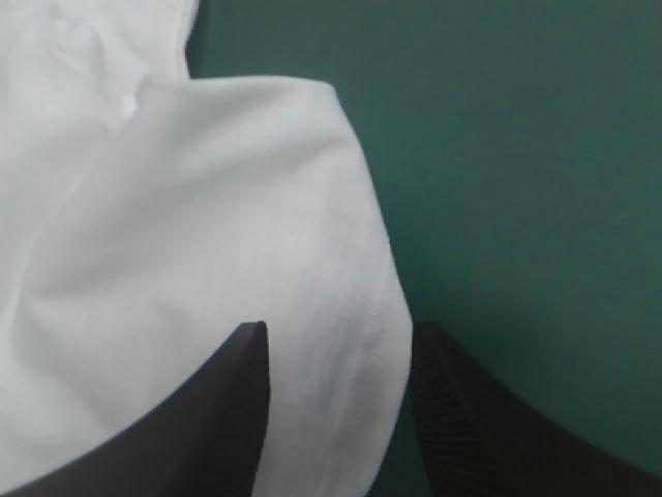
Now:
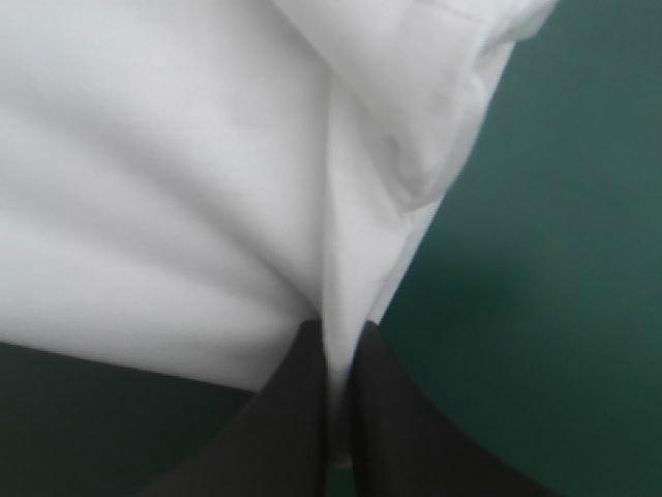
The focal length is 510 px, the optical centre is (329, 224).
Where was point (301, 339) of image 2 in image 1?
on the gripper
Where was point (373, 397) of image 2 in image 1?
on the gripper
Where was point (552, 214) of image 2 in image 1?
out of view
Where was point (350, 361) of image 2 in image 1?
on the gripper
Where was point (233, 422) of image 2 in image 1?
on the gripper
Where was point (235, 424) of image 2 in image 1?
on the gripper
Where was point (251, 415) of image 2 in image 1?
on the gripper
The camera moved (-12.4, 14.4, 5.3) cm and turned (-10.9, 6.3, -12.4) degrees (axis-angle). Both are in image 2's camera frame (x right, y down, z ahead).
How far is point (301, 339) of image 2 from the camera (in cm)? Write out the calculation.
Match in image 1: it moves with the camera, so can't triangulate
Depth by eye: about 10.7 cm
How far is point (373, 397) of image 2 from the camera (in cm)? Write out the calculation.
Match in image 1: it moves with the camera, so can't triangulate
Depth by eye: about 8.5 cm
